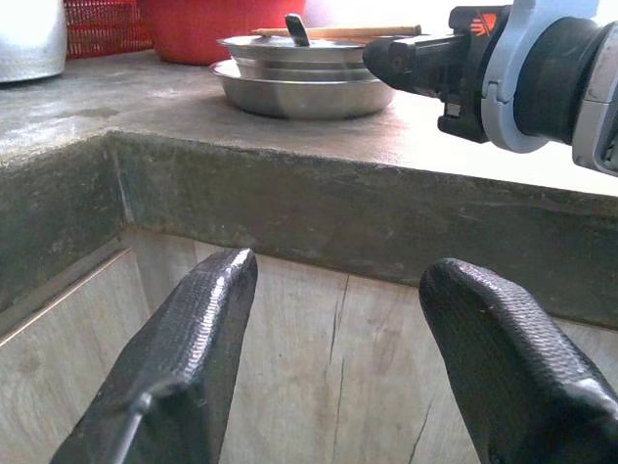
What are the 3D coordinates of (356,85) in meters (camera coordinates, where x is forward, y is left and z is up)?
(0.282, -0.034, 0.104)

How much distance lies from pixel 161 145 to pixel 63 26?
294 millimetres

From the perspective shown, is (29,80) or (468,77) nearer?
(468,77)

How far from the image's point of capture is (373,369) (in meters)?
0.336

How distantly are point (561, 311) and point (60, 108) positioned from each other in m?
0.394

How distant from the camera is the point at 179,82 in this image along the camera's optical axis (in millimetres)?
439

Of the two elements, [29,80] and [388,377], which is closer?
[388,377]

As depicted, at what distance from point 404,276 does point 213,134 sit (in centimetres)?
15.6

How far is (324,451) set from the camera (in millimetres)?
421

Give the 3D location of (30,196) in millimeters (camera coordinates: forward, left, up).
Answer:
(226, 157, 20)

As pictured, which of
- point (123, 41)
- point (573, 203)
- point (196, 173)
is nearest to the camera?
point (573, 203)

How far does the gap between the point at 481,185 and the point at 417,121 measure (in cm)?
12.0

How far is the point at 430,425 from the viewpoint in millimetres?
347

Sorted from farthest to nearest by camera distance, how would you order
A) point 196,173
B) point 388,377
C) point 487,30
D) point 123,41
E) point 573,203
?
point 123,41 → point 388,377 → point 196,173 → point 573,203 → point 487,30

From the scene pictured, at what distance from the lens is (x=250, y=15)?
20.18 inches

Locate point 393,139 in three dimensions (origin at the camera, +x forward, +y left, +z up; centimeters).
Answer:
(26.4, -5.7, 6.2)

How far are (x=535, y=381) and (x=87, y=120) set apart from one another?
0.324 m

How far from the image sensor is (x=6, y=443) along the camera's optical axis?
0.801 feet

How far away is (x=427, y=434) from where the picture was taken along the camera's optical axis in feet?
1.162

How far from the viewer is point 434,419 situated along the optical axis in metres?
0.342

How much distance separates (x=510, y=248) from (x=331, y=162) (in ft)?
0.363

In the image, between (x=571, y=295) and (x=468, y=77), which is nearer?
(x=468, y=77)

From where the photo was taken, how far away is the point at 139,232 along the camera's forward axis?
12.18 inches
